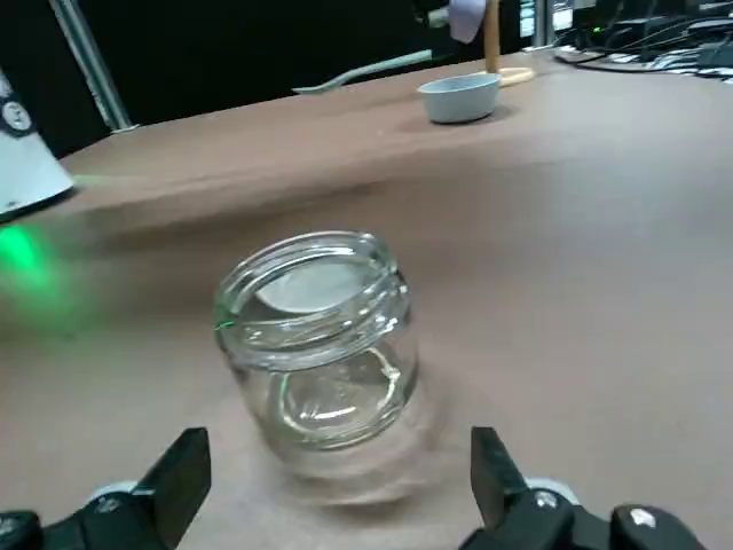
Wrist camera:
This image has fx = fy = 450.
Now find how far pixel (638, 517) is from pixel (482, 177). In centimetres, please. Somewhere around 38.1cm.
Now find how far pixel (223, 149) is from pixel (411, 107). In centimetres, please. Somewhere around 33.9cm.
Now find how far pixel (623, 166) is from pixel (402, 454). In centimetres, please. Somewhere around 34.9cm.
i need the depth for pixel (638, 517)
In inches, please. 3.5in or so.
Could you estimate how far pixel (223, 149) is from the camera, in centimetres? I'd say 76.9cm.
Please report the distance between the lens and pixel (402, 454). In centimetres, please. Approximately 18.1cm.
